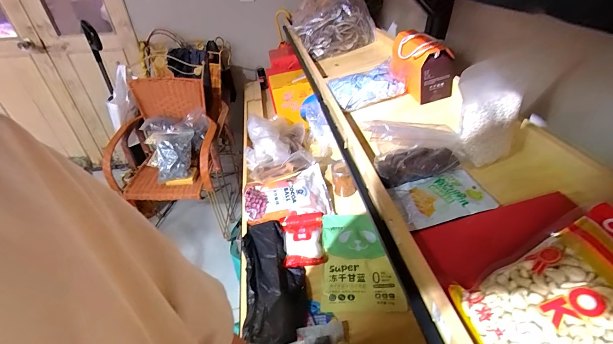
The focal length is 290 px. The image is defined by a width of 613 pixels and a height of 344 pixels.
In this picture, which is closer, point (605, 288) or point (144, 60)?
point (605, 288)

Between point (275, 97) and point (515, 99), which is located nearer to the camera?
point (515, 99)

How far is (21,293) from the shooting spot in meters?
0.169

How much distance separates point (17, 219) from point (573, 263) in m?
0.480

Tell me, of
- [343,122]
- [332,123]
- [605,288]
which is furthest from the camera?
[332,123]

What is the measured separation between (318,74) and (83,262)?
91.6 cm

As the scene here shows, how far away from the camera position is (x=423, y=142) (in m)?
0.547

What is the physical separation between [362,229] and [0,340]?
2.903 ft

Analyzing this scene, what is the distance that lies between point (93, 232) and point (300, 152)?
0.956m

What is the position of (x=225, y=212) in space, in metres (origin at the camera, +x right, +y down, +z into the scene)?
(-0.501, 0.253, 1.816)

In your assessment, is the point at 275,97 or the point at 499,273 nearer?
the point at 499,273

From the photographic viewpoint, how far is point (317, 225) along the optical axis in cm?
101.2

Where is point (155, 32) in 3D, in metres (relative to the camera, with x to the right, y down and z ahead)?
(-0.973, -0.896, 1.878)

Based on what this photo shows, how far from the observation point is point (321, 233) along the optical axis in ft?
3.221

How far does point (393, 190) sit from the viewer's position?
1.831ft

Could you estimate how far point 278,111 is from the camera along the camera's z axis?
4.665 feet

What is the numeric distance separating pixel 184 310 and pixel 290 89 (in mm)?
1187

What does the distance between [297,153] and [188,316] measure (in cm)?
89.4

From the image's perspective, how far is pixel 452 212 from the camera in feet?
1.584

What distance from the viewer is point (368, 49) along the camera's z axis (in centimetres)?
117.4

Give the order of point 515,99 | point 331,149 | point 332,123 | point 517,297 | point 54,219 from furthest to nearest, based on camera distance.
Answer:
point 331,149, point 332,123, point 515,99, point 517,297, point 54,219

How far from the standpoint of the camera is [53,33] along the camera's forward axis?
1.833m

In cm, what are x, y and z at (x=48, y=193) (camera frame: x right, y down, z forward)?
(-17.9, 1.5, 20.2)
